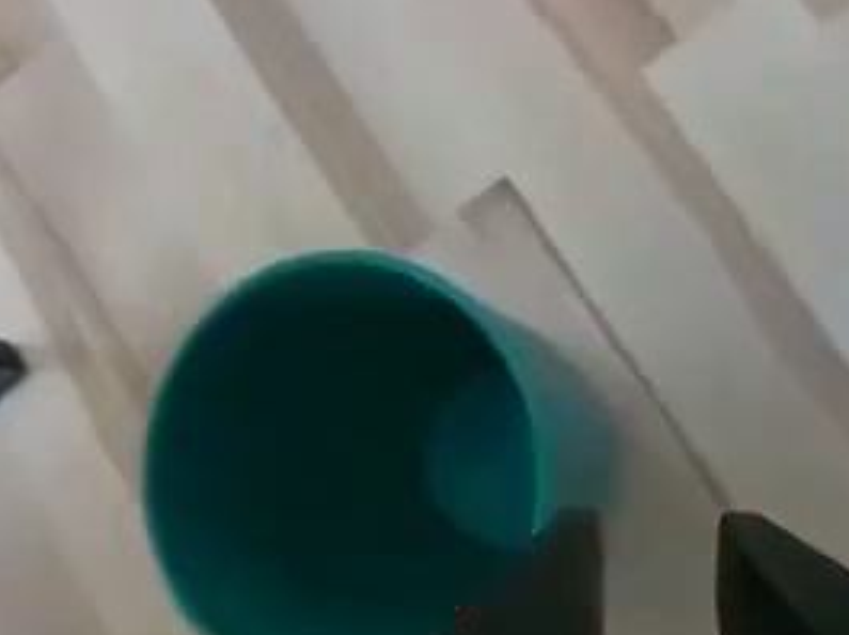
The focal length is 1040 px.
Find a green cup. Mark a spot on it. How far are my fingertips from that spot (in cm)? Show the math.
Where the fingertips would meet: pixel (662, 555), depth: about 11.0 cm
Green cup: pixel (376, 440), depth: about 26.3 cm
Ahead = object depth - fingertip depth = 26.3 - 11.0 = 15.3 cm
Right of the fingertips: about -5.8 cm
Down from the fingertips: about -0.2 cm
Distance = sqrt(ahead^2 + right^2 + down^2) = sqrt(15.3^2 + (-5.8)^2 + (-0.2)^2) = 16.4 cm
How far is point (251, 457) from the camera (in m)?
0.213
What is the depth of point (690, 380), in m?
0.269
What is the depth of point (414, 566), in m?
0.247
